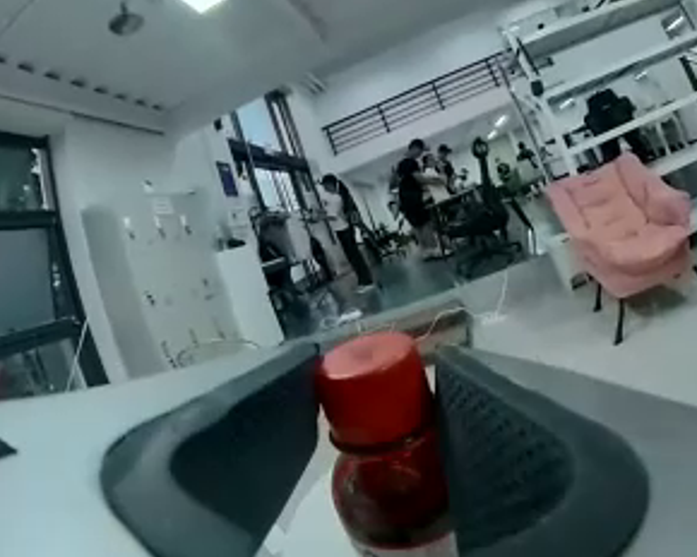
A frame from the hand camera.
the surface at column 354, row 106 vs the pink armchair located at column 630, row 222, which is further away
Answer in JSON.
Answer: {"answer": "surface at column 354, row 106"}
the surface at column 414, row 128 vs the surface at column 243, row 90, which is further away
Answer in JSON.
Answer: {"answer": "surface at column 414, row 128"}
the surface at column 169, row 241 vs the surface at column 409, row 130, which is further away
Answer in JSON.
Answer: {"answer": "surface at column 409, row 130"}
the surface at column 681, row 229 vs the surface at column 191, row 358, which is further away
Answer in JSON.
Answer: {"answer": "surface at column 191, row 358"}
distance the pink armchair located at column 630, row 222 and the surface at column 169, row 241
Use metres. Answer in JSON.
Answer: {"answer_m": 3.38}
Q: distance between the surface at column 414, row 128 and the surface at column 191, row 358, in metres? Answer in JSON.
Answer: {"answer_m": 4.78}
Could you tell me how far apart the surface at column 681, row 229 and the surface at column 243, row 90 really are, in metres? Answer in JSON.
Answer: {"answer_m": 3.87}
